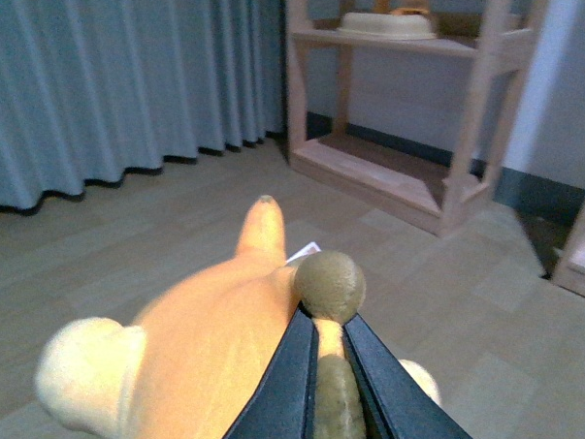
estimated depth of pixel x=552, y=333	80.0 centimeters
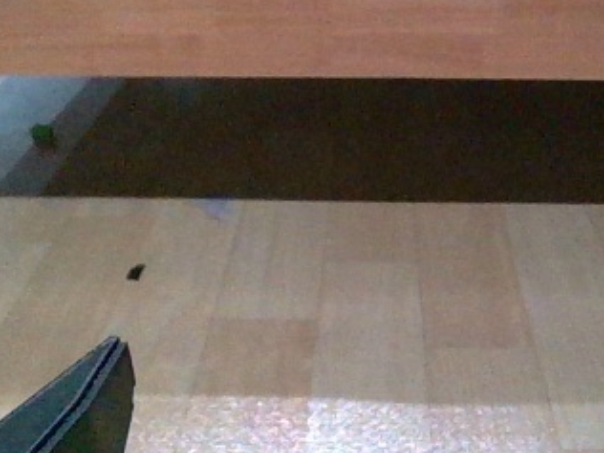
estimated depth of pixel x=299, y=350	91.5 centimeters
